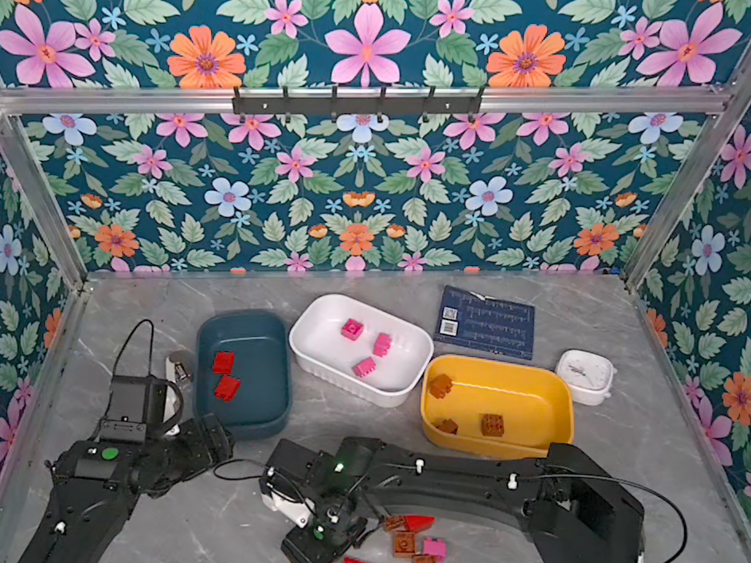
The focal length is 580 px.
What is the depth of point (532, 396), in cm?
104.2
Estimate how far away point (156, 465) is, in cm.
62.1
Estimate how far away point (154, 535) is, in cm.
88.4
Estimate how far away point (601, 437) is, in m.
0.992
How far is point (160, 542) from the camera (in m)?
0.879
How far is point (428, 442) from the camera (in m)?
0.971
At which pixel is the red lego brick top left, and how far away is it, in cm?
(227, 391), 103.4 cm
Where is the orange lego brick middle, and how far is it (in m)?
(404, 545), 0.864 m
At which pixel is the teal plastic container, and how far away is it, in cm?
(261, 389), 103.4 cm
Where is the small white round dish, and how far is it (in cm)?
(589, 376), 102.4 cm
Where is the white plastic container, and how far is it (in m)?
(390, 373), 1.064 m
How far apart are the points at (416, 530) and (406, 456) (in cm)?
33.1
